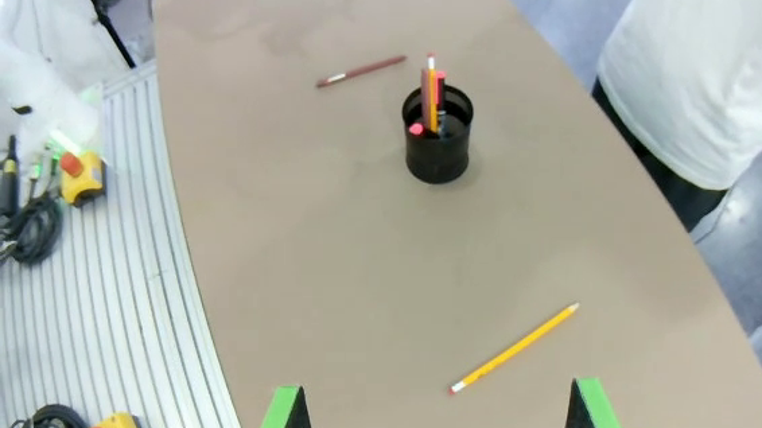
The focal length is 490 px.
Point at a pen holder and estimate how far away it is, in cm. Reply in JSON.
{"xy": [438, 156], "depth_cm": 56.7}
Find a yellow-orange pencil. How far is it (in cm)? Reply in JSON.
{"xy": [570, 310], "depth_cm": 55.1}
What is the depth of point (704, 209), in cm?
83.6
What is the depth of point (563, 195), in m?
0.612
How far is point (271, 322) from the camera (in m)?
0.554
